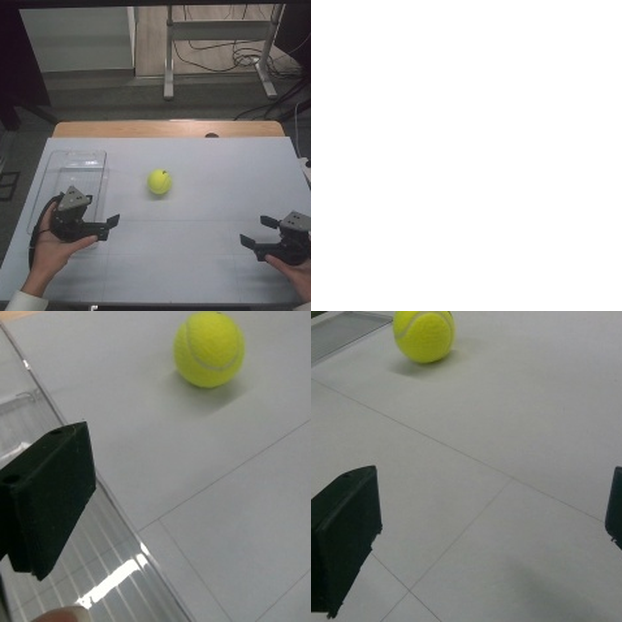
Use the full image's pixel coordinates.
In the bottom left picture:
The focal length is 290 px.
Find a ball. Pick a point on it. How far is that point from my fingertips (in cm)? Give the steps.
Where the fingertips would meet: at (209, 450), depth ≈ 10.8 cm
Ball: at (210, 347), depth ≈ 23.9 cm
Forward = object depth - fingertip depth = 23.9 - 10.8 = 13.1 cm
Right of the fingertips ≈ 0.7 cm
Down from the fingertips ≈ -9.1 cm
Total distance = √(forward² + right² + down²) = √(13.1² + 0.7² + (-9.1)²) = 16.0 cm
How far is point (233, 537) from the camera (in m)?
0.207
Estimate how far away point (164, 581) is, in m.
0.186
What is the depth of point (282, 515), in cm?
22.0
